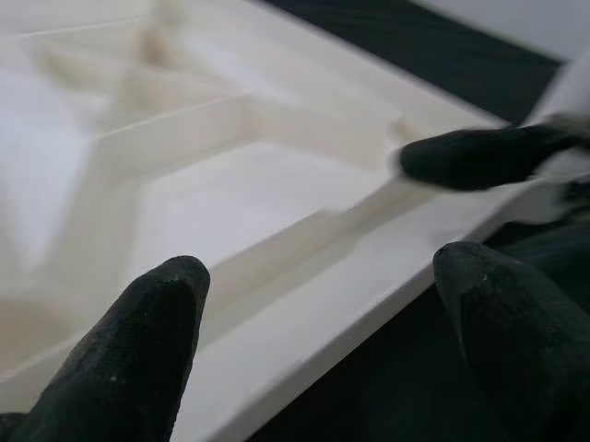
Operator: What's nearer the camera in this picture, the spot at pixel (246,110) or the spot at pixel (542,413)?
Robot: The spot at pixel (542,413).
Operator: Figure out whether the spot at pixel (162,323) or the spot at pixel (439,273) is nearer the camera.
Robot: The spot at pixel (162,323).
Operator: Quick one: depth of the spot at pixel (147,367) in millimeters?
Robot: 64 mm.
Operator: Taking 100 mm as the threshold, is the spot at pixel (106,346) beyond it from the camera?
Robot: No.
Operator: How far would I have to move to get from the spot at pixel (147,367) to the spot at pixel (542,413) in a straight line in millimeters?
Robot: 66 mm.
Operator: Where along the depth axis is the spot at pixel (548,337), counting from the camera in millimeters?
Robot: 62 mm.
